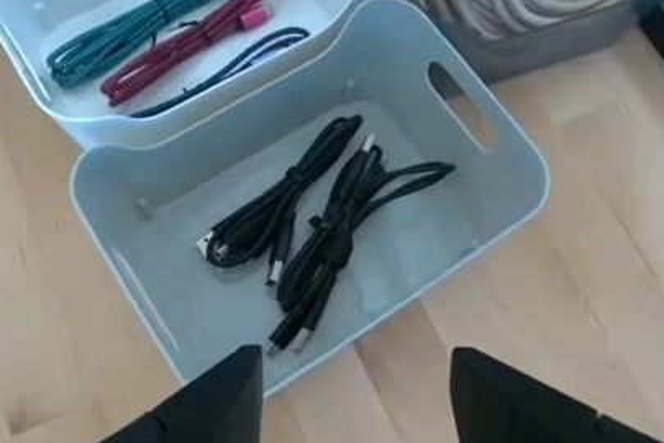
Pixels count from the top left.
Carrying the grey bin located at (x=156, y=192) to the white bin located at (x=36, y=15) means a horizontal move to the left in the frame.
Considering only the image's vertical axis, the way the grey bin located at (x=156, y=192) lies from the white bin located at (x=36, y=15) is down.
